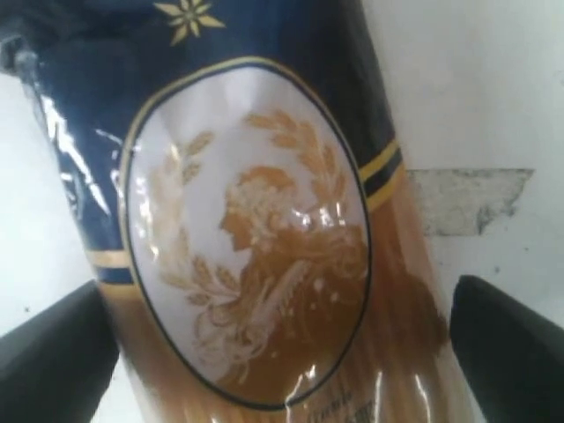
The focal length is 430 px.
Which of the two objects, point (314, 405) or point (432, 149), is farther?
point (432, 149)

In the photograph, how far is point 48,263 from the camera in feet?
0.398

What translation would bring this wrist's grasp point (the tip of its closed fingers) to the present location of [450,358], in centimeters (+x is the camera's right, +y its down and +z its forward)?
(4.7, 1.6, 0.7)

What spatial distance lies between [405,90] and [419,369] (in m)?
0.078

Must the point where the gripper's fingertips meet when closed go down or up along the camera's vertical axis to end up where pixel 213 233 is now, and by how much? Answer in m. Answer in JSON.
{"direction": "up", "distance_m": 0.024}

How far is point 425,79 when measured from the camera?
0.421 ft

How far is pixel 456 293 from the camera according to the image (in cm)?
11.6

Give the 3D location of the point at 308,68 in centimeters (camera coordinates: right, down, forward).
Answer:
(0.6, -2.6, 9.1)

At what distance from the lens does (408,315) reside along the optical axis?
0.368ft

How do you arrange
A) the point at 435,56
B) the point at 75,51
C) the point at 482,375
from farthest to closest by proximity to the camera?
the point at 435,56
the point at 482,375
the point at 75,51

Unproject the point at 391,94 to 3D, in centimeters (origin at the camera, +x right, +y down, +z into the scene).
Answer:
(3.3, -2.9, 12.7)

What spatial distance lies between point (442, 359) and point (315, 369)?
0.144ft

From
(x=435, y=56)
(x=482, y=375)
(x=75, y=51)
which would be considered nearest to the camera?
(x=75, y=51)

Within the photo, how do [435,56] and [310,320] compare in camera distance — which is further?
[435,56]

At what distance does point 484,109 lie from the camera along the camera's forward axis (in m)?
0.131

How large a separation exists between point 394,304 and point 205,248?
51mm

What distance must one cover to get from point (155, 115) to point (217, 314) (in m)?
0.042

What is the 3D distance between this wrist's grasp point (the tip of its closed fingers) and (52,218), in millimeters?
69

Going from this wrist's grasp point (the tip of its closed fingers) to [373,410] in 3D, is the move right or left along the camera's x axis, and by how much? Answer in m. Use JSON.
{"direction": "right", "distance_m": 0.021}

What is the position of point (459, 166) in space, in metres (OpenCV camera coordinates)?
(0.054, -0.008, 0.132)

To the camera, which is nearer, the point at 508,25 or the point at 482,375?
the point at 482,375

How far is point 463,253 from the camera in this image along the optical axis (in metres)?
0.135

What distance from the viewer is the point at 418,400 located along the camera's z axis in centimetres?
11.5

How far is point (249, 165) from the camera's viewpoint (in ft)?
0.286

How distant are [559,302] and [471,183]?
0.161ft

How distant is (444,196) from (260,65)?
0.248 ft

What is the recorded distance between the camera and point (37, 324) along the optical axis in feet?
0.294
